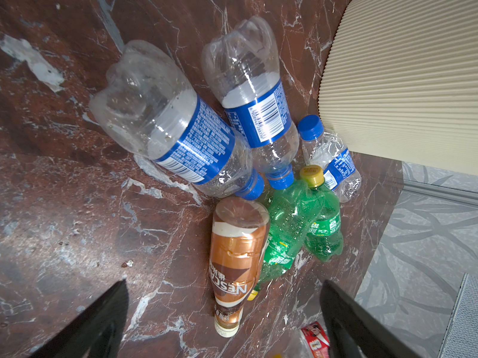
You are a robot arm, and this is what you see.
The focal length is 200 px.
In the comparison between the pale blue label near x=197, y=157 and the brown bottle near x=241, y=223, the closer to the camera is the pale blue label.
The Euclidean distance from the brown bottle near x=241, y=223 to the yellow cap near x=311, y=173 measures 5.6 inches.
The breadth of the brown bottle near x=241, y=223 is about 2.1 inches.
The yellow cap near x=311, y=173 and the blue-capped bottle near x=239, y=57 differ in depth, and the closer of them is the blue-capped bottle.
